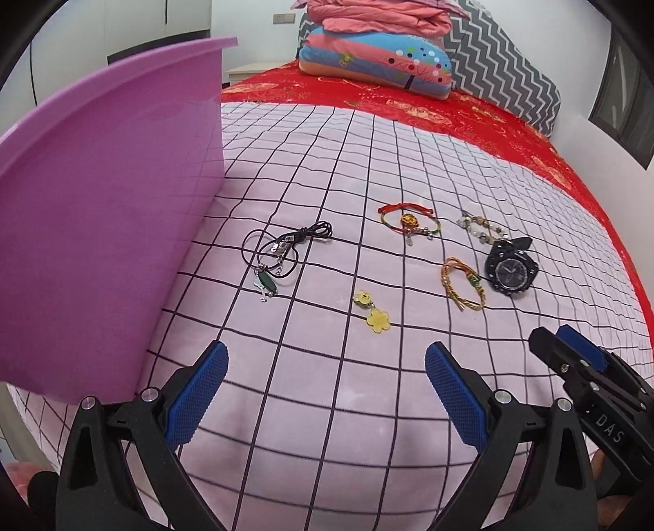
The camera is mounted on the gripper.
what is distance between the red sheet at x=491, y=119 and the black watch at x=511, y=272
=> 112.4 cm
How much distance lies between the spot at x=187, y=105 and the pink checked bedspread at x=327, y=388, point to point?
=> 24.0 cm
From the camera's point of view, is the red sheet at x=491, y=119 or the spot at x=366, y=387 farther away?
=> the red sheet at x=491, y=119
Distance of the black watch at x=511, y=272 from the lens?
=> 22.0 cm
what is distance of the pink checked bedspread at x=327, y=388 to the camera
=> 16.3 cm
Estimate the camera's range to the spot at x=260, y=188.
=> 28.0 cm
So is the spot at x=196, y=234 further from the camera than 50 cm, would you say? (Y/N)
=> N
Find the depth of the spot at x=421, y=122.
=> 54.1 cm
